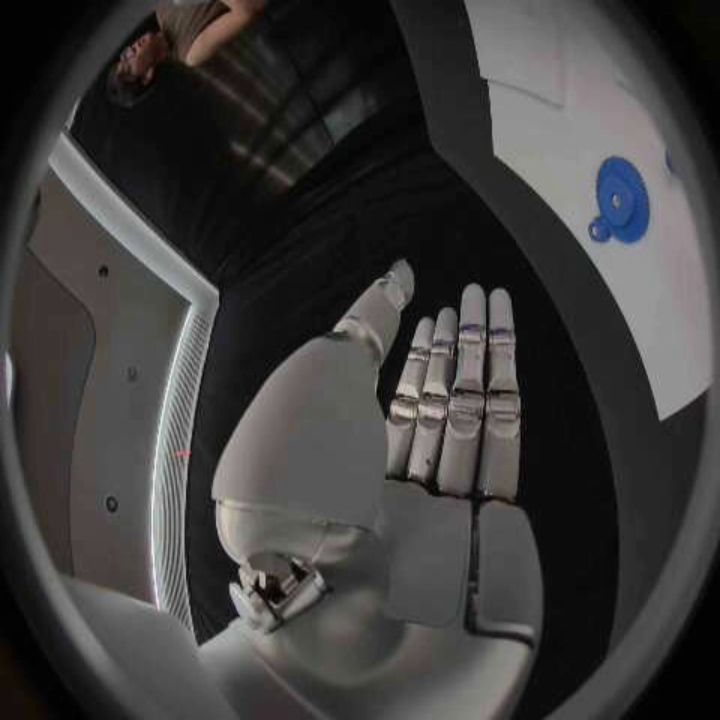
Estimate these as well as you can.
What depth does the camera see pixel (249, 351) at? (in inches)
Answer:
42.1
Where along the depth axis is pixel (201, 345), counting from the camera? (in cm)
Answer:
135.1
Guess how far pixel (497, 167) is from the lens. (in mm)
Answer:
237
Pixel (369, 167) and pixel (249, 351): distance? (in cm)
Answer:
112.2
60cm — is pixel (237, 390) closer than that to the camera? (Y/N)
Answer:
N.
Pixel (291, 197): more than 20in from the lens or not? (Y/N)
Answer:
Y.
